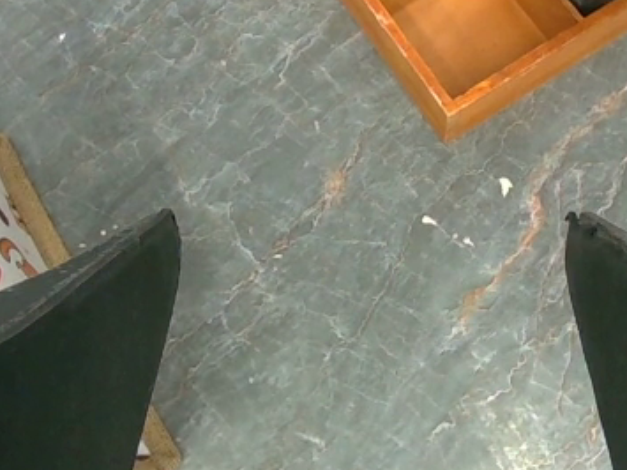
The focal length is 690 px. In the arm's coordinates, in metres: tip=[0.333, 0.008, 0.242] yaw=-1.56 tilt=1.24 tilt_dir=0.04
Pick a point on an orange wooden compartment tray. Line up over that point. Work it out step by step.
Orange wooden compartment tray: at (467, 20)
Spot straight below the gripper: (407, 338)
Offset right in the image ≈ 0.039 m
Offset up in the image ≈ 0.185 m
Image right, in the arm's axes = (cos(yaw), sin(yaw)) = (cos(-1.56), sin(-1.56)) = (0.011, -1.000)
Image up, in the arm's axes = (-sin(yaw), cos(yaw)) = (1.000, 0.011)
Move = offset right × image right + offset up × image up = 0.039 × (0.011, -1.000) + 0.185 × (1.000, 0.011) = (0.185, -0.037) m
Target = tip + move = (0.333, 0.008) + (0.185, -0.037) = (0.518, -0.029) m
Distance to move = √(0.185² + (-0.037)²) = 0.189 m
Lined up to begin with (within 0.02 m)? 0.189 ≥ 0.02, so no
